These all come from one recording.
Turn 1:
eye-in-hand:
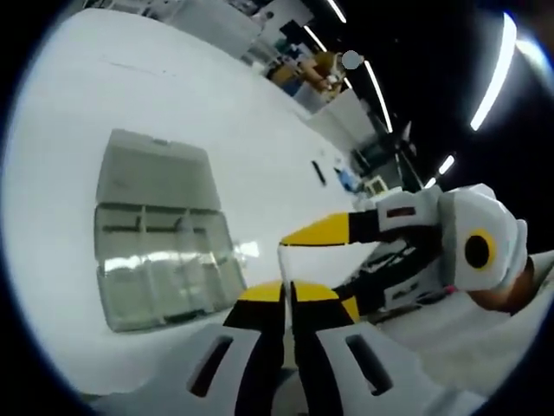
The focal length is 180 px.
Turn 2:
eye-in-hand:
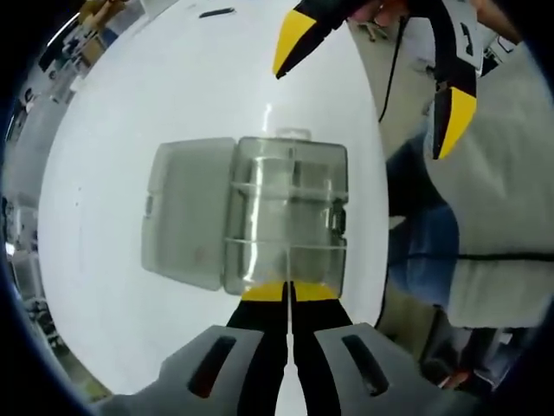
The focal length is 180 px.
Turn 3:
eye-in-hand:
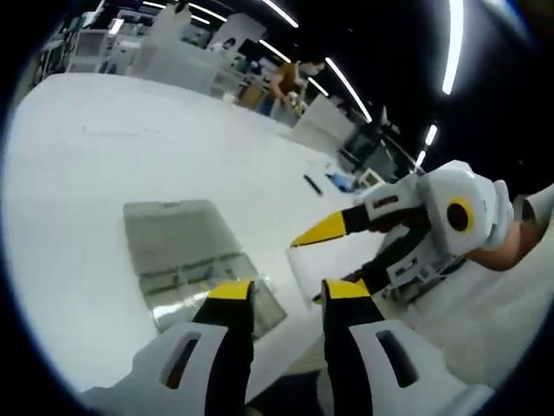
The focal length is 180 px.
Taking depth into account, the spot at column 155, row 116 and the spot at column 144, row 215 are 41.7 cm apart.
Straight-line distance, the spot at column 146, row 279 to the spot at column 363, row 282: 22.6 cm.
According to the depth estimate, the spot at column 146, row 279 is 15.2 cm from the camera.
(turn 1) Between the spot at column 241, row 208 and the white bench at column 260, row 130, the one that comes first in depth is the spot at column 241, row 208.
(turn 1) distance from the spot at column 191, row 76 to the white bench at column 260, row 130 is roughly 28.1 cm
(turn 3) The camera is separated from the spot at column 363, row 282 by 13.6 cm.
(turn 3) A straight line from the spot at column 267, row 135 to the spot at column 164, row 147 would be 63.6 cm long.
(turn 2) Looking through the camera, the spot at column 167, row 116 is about 23.7 cm away.
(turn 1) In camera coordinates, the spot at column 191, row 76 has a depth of 39.3 cm.
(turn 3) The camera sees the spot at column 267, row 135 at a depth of 93.8 cm.
